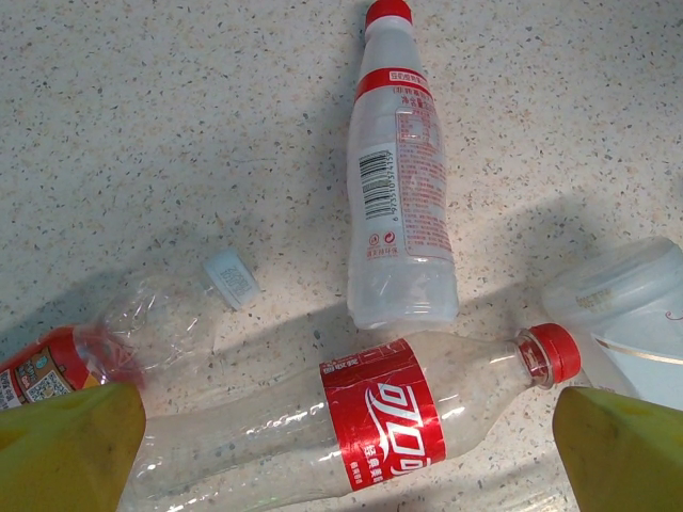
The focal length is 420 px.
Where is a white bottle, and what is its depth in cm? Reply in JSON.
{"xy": [401, 269], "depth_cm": 19.1}
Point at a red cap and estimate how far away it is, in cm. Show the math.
Position in the image: (560, 347)
Edge pixels: (546, 325), (571, 377)
Apparent span = sqrt((571 - 546)**2 + (377 - 325)**2) = 58 px
True span ~ 2.7 cm
Distance = focal length * true span / apparent span = 420 * 2.7 / 58 = 19.6 cm
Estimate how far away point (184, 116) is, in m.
0.271
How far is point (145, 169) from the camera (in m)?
0.264
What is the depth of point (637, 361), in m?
0.192
